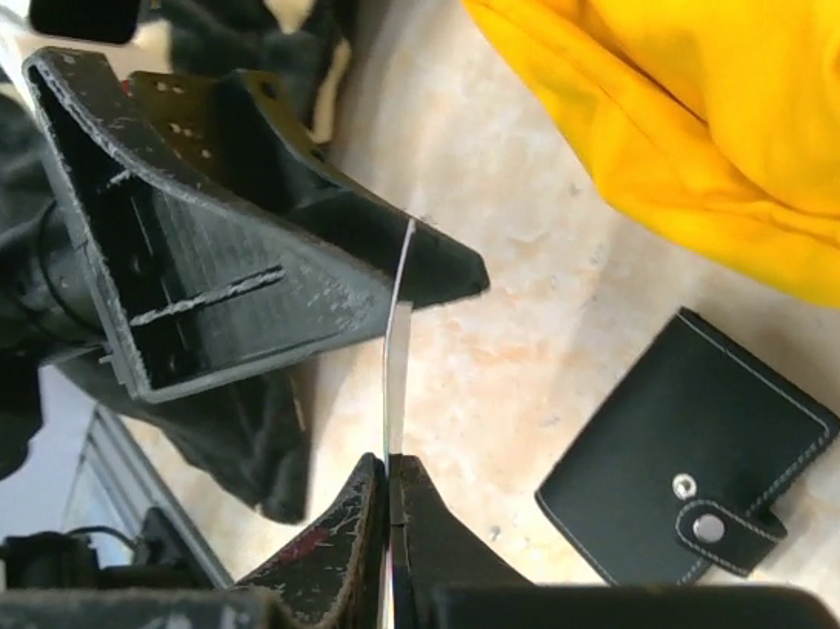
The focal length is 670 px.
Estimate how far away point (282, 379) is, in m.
0.446
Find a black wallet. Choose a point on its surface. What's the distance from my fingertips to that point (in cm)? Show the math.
Where the fingertips would meet: at (393, 465), depth ~ 14.9 cm
Black wallet: at (697, 442), depth ~ 25.2 cm
Ahead = object depth - fingertip depth = 25.2 - 14.9 = 10.3 cm
Right of the fingertips ~ 11.3 cm
Down from the fingertips ~ 0.6 cm
Straight-line distance = sqrt(ahead**2 + right**2 + down**2) = sqrt(10.3**2 + 11.3**2 + 0.6**2) = 15.3 cm
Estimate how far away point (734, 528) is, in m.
0.223
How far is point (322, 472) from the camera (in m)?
0.443
